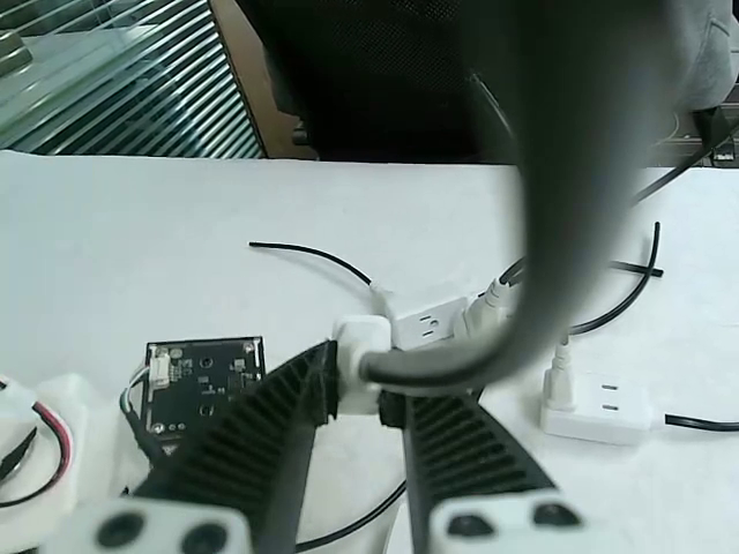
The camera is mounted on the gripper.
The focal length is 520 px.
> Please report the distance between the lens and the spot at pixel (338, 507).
26 cm
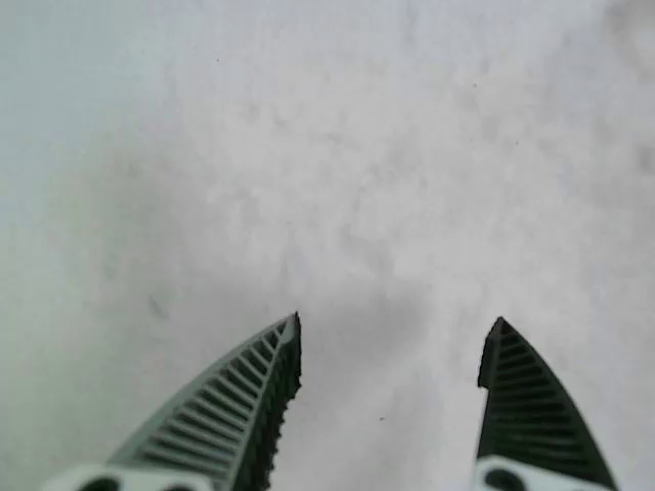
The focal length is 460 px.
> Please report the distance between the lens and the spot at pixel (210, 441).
8 cm
